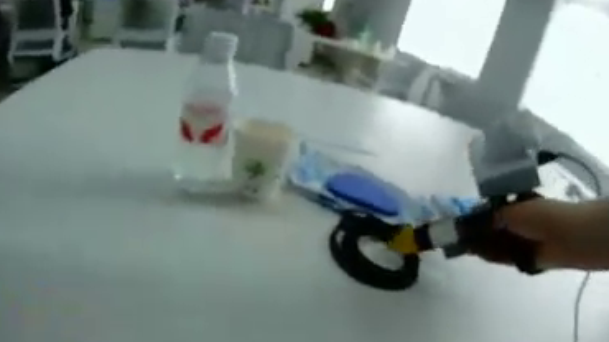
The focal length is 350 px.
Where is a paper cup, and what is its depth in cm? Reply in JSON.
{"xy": [265, 143], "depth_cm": 35.7}
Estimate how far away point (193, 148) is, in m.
0.355
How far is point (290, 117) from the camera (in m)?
0.695
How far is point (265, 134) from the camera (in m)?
0.397
